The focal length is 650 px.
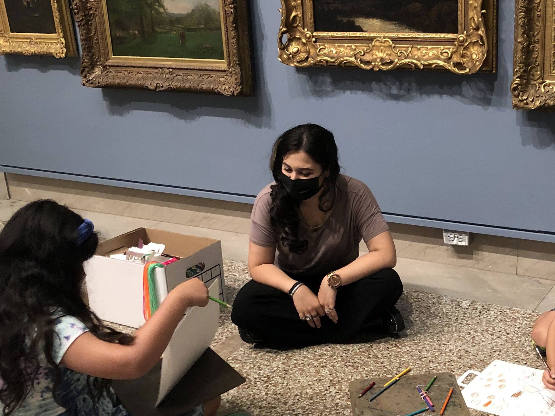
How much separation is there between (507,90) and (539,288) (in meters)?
0.87

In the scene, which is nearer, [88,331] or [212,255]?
[88,331]

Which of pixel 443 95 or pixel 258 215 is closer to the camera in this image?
pixel 258 215

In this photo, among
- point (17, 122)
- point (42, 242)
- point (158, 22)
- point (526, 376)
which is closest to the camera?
point (42, 242)

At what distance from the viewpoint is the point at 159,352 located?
1.56m

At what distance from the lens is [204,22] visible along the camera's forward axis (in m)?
3.26

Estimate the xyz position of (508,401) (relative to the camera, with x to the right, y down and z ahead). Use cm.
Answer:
(71, 60, 201)

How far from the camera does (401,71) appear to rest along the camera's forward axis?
2.91 metres

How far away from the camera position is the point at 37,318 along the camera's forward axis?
1.46 metres

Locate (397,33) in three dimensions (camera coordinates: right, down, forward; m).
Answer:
(0.52, -0.76, 2.81)

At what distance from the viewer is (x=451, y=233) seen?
3074mm

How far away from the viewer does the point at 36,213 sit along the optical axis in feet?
4.91

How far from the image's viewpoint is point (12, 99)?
163 inches

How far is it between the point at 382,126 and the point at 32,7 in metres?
2.22

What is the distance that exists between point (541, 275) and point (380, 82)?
113cm

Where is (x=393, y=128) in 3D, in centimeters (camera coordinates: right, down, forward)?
(54, -37, 302)

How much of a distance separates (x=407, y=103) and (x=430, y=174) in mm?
349

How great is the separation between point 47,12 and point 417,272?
100 inches

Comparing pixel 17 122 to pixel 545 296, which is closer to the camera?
pixel 545 296

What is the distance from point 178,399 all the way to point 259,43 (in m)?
1.96

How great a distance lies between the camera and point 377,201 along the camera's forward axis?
3188 millimetres

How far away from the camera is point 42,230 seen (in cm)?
148

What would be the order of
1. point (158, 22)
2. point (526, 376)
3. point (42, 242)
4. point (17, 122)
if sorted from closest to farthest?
point (42, 242), point (526, 376), point (158, 22), point (17, 122)
